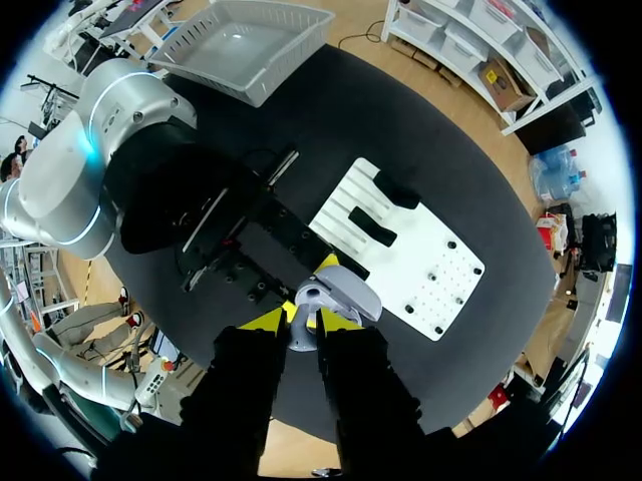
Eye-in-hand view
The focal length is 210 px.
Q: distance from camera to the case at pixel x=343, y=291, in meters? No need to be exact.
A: Approximately 0.12 m.
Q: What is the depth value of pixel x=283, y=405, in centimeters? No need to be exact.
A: Around 31 cm.
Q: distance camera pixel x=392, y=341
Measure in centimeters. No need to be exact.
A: Close to 30 cm.
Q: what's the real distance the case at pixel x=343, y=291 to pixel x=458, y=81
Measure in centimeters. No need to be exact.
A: Around 174 cm, point to point.
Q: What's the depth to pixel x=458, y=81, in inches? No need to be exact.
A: About 36 in from the camera.
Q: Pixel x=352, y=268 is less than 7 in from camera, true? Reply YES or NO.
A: NO
